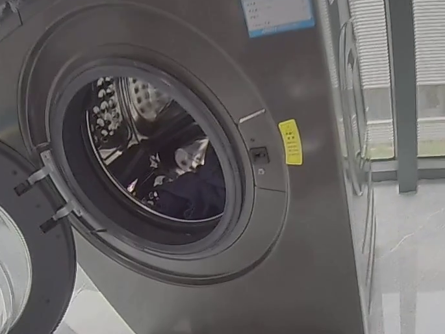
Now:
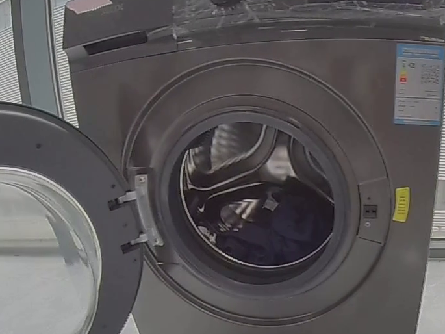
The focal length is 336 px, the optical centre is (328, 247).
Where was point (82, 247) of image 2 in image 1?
[3, 234]
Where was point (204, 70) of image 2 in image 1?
[50, 35]
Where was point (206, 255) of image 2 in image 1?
[134, 215]
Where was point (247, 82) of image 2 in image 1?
[89, 33]
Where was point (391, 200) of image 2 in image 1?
[278, 138]
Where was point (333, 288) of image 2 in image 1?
[249, 245]
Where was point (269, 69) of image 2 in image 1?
[102, 13]
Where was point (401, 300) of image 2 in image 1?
[328, 256]
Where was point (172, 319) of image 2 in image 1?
[120, 280]
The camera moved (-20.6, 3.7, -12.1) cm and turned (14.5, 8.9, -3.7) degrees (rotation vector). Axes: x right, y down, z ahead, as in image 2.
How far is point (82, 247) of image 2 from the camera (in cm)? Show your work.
Same point in image 1: (3, 234)
Lens distortion: too large to triangulate
Depth by eye ≈ 44.0 cm
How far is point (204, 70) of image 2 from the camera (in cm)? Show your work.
Same point in image 1: (50, 35)
Lens distortion: too large to triangulate
Depth by eye ≈ 42.6 cm
